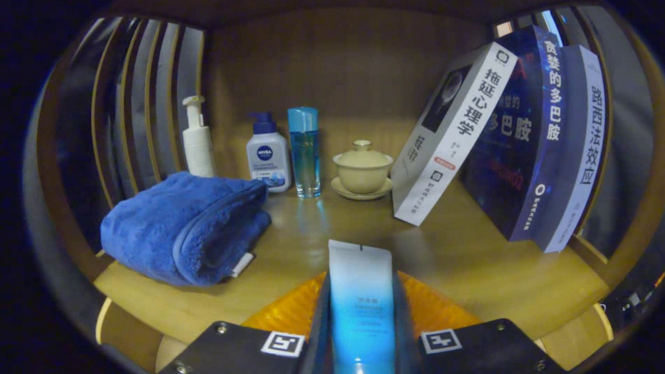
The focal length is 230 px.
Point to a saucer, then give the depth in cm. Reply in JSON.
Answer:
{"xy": [369, 196], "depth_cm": 30.0}

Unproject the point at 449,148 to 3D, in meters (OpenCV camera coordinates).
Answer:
(0.114, -0.044, 0.200)

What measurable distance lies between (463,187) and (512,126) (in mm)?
179

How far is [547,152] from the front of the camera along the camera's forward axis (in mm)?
140

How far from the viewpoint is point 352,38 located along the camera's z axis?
0.980ft

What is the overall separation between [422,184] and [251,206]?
0.181 m

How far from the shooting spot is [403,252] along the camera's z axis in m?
0.204

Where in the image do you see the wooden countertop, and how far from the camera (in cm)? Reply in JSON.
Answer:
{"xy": [470, 258], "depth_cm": 18.0}

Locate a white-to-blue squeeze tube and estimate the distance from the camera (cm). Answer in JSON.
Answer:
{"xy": [361, 314], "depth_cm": 9.5}

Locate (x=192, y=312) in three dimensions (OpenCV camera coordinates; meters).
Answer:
(-0.118, 0.113, 0.129)

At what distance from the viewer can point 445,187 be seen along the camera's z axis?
0.712ft

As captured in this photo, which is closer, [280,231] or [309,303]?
[309,303]

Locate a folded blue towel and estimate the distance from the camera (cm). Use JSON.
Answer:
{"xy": [186, 225], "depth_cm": 15.0}

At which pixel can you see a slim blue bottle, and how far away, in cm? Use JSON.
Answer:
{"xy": [305, 151], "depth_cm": 30.1}

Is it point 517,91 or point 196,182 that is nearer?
point 517,91

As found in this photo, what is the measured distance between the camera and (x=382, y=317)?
92 mm

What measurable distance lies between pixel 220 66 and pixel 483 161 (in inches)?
18.63

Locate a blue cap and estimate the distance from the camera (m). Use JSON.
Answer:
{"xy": [263, 126], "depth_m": 0.308}

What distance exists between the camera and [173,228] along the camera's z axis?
0.476ft

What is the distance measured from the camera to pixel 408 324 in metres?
0.073

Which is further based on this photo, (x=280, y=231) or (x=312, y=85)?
(x=312, y=85)

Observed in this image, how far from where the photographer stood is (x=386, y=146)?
375 mm

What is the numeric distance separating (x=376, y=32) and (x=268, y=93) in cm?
21.6
